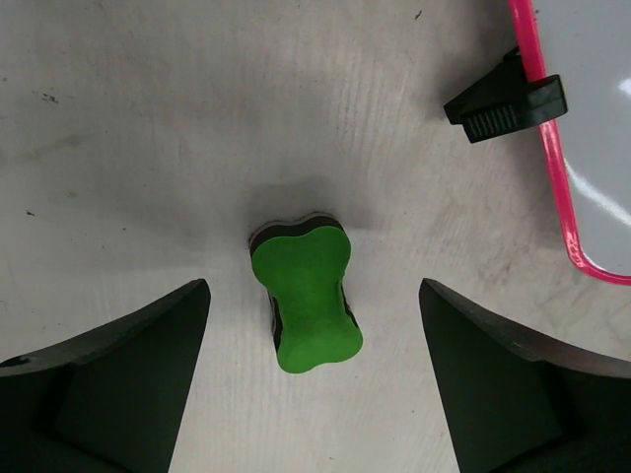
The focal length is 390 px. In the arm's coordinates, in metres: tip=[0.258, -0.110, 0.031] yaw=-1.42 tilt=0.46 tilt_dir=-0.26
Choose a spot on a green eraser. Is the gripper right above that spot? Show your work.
Green eraser: pixel (301, 256)
Going straight down, the gripper lands at: (310, 279)
Gap right in the image: about -0.003 m
Gap up in the image: about 0.011 m
Image right, in the arm's axes = (cos(yaw), sin(yaw)) = (cos(-1.42), sin(-1.42)) = (0.150, -0.989)
Image up, in the arm's axes = (-sin(yaw), cos(yaw)) = (0.989, 0.150)
Move = gap right * image right + gap up * image up = -0.003 * (0.150, -0.989) + 0.011 * (0.989, 0.150) = (0.010, 0.005) m
Target = tip + move = (0.258, -0.110) + (0.010, 0.005) = (0.268, -0.105) m
Distance to move = sqrt(0.010^2 + 0.005^2) = 0.011 m
Lined up (within 0.02 m)? 0.011 < 0.02, so yes
